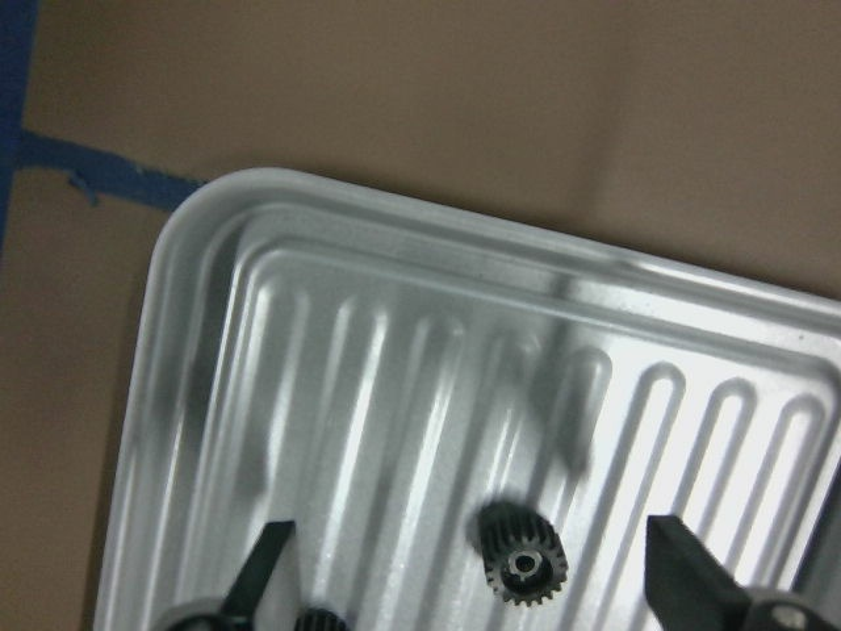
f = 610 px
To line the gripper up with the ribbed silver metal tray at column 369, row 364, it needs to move 2.6 cm to the left.
